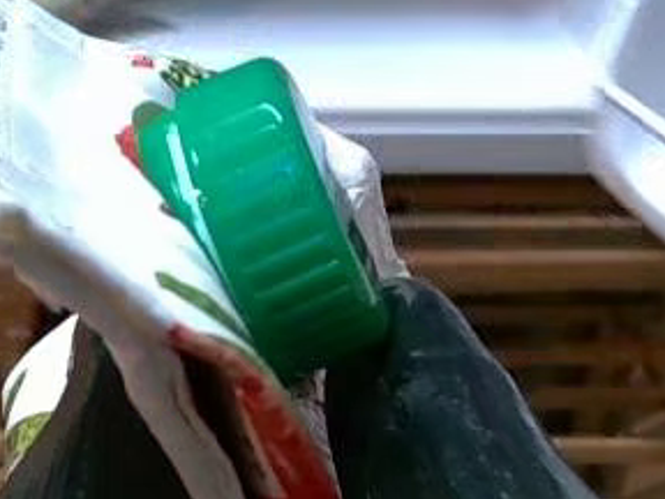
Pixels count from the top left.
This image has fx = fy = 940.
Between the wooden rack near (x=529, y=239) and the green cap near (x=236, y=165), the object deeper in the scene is the wooden rack.
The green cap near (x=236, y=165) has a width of 1 centimeter.
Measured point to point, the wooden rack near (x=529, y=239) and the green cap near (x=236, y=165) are 36 centimeters apart.
